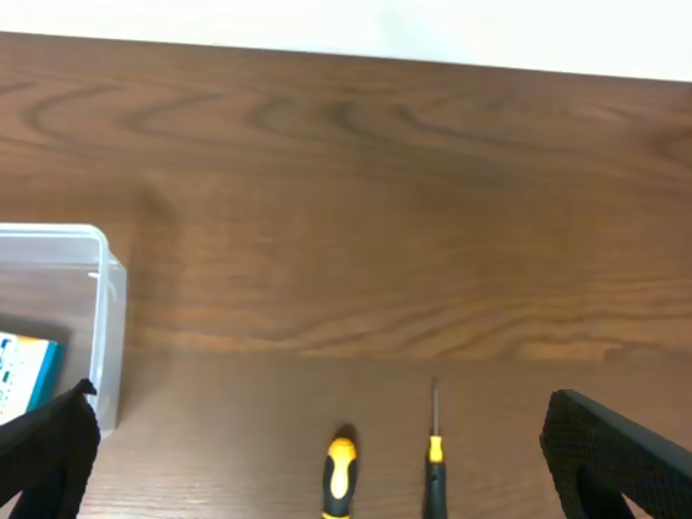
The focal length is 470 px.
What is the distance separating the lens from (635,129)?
595 mm

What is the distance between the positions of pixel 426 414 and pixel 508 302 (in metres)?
0.149

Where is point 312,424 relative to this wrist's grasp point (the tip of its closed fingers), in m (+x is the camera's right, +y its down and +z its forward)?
(-0.027, 0.124, 0.353)

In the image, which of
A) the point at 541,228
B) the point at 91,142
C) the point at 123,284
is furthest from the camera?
the point at 541,228

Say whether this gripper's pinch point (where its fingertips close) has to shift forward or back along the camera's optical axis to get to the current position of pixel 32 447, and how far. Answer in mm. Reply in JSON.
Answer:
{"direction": "back", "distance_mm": 21}

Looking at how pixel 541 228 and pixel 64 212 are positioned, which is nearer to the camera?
pixel 64 212

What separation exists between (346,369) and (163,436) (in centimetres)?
18.3

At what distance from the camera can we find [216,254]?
0.476 m

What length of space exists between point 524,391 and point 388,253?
7.74 inches

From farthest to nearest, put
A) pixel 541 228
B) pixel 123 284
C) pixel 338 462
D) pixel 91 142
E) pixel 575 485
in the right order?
pixel 541 228 > pixel 91 142 > pixel 123 284 > pixel 338 462 > pixel 575 485

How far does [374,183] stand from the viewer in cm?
52.3

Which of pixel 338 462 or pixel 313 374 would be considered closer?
pixel 338 462

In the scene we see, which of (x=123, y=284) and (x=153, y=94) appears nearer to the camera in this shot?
(x=123, y=284)

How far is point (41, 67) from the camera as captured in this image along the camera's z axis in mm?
499

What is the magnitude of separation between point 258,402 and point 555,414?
0.389 meters

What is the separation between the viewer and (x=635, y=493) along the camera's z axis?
7.0 centimetres

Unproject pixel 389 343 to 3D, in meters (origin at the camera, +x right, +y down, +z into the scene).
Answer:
(0.044, 0.086, 0.479)

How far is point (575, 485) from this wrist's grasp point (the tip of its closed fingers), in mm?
48

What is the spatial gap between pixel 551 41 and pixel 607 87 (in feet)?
0.380

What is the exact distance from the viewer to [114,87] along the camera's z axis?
507mm

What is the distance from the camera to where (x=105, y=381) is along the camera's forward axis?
1.300ft

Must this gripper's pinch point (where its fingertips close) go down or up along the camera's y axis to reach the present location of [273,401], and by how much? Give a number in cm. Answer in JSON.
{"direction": "down", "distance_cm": 10.2}

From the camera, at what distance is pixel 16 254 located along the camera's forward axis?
41.9 cm

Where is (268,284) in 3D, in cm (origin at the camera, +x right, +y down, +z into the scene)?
(-8.0, 2.6, 47.6)

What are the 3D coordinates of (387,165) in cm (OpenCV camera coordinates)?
(4.5, -10.6, 53.1)

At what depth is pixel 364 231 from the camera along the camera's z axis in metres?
0.507

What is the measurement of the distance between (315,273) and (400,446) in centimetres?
18.8
